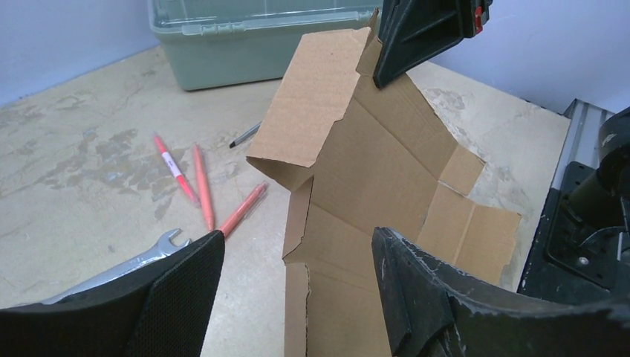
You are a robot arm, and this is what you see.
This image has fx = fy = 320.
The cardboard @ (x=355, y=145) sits 0.120 metres from the gripper's fingertips.
